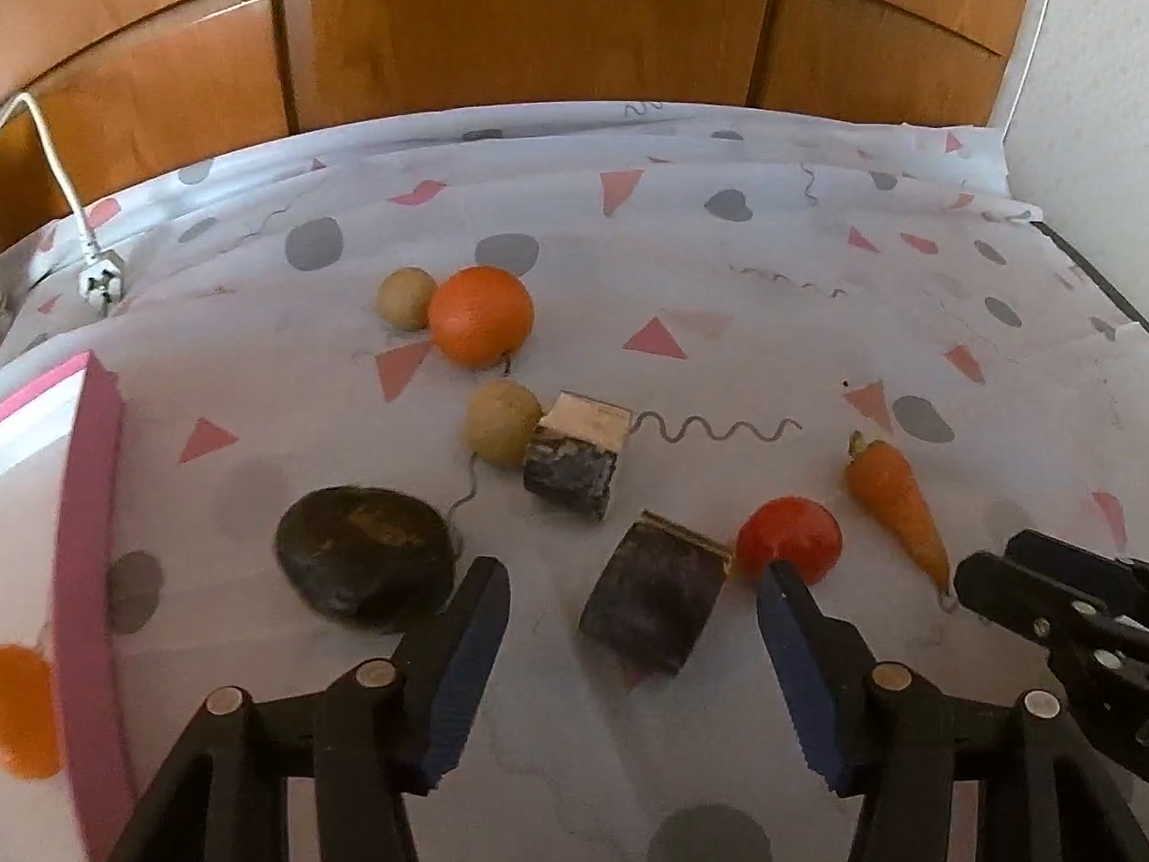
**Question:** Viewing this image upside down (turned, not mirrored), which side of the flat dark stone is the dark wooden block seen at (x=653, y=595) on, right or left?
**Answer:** Left

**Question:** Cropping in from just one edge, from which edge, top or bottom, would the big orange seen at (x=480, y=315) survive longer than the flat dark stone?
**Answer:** Bottom

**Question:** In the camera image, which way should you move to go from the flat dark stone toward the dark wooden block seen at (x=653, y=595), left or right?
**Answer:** Right

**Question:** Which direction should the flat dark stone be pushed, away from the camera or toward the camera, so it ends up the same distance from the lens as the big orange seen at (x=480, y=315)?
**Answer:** Away from the camera

